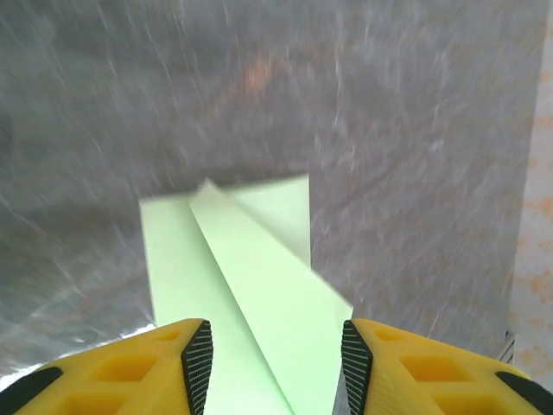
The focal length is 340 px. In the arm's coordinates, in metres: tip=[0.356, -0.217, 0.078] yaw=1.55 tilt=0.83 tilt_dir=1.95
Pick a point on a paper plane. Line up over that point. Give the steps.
Paper plane: pixel (251, 267)
Where the gripper would land: (168, 277)
Gap right in the picture ~ 0.042 m
Gap up in the picture ~ -0.005 m (as if seen from straight overhead; perspective puts the point's pixel above the landing spot)
Picture right, in the arm's axes = (cos(yaw), sin(yaw)) = (cos(1.55), sin(1.55)) = (0.021, 1.000)
Picture up, in the arm's axes = (-sin(yaw), cos(yaw)) = (-1.000, 0.021)
Move = gap right * picture right + gap up * picture up = 0.042 * (0.021, 1.000) + (-0.005) * (-1.000, 0.021) = (0.006, 0.042) m
Goal = tip + move = (0.356, -0.217) + (0.006, 0.042) = (0.362, -0.175) m
Distance to move = sqrt(0.006**2 + 0.042**2) = 0.042 m
Lined up already (within 0.02 m)? 0.042 >= 0.02, so no
